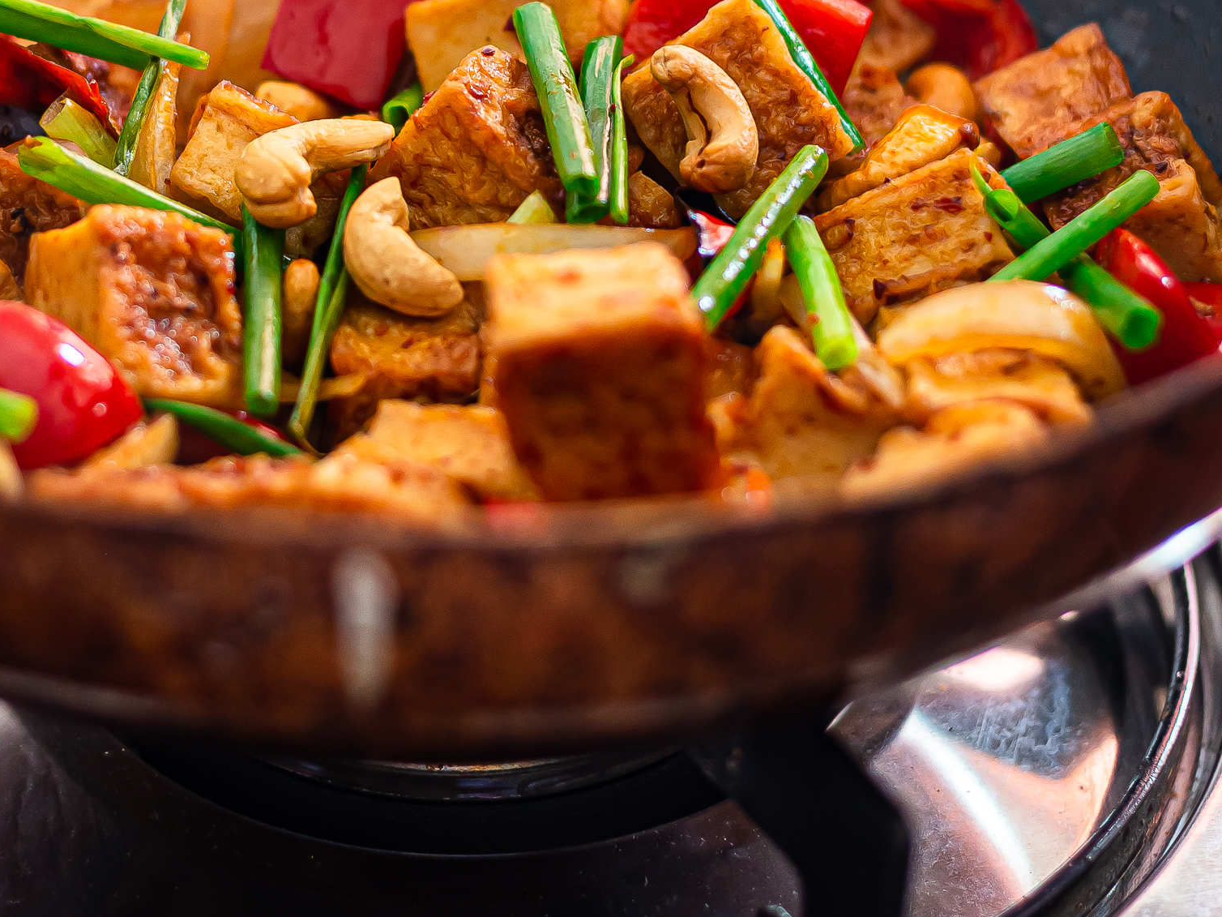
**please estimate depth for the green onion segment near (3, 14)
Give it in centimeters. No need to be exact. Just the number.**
40

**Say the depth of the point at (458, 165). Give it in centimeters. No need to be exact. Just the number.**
38

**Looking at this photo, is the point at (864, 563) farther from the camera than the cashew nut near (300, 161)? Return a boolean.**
False

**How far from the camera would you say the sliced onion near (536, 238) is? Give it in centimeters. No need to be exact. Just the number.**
37

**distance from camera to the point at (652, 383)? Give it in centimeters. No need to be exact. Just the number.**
31

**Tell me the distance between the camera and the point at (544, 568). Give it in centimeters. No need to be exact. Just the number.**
27

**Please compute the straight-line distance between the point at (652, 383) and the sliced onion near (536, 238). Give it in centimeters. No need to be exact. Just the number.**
6

